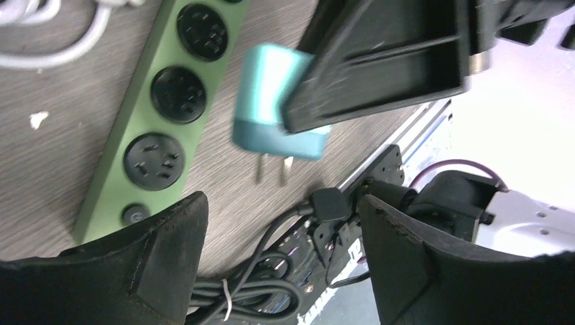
Operator: Distance of point (304, 226) from the lens (mm)? No need to be exact. Tell me briefly.
Robot: Point (304, 226) appears at a camera distance of 330 mm.
Operator: Distance of point (124, 299) from the lens (mm)? No need to be exact. Tell me briefly.
Robot: Point (124, 299) appears at a camera distance of 73 mm.
Operator: Distance of point (67, 63) from the lens (mm)? No need to be exact. Tell me briefly.
Robot: Point (67, 63) appears at a camera distance of 170 mm.
Operator: Distance of point (165, 288) from the lens (mm)? No need to be exact. Tell me briefly.
Robot: Point (165, 288) appears at a camera distance of 98 mm.
Operator: Distance of point (321, 301) from the lens (mm)? No need to be exact. Tell me briefly.
Robot: Point (321, 301) appears at a camera distance of 367 mm.
Operator: Distance of point (88, 308) from the lens (mm)? No need to be exact. Tell me briefly.
Robot: Point (88, 308) appears at a camera distance of 62 mm.
Operator: Please tell me the depth of point (311, 227) as seen from the camera. Measure in mm. No need to be exact. Tell me briefly.
Robot: Point (311, 227) lies at roughly 334 mm from the camera.
